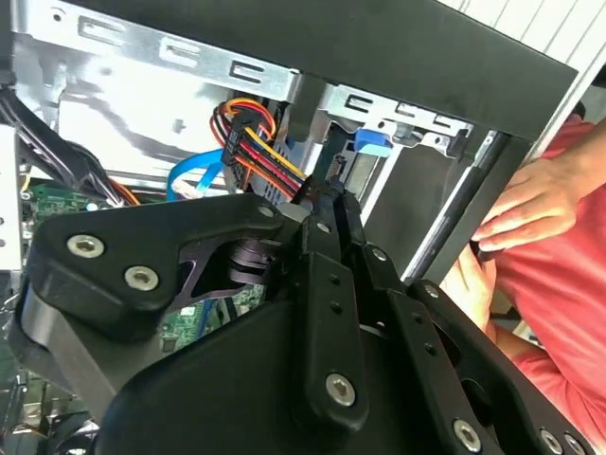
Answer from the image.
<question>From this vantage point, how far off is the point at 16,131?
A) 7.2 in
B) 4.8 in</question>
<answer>B</answer>
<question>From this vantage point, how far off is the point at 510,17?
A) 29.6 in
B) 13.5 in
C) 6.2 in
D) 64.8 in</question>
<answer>B</answer>
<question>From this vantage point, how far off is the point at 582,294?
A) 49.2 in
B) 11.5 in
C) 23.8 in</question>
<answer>C</answer>
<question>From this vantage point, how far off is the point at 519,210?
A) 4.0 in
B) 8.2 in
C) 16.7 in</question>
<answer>C</answer>
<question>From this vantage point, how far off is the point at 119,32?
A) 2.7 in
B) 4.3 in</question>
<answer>B</answer>
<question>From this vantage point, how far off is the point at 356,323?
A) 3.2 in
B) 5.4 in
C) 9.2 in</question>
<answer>A</answer>
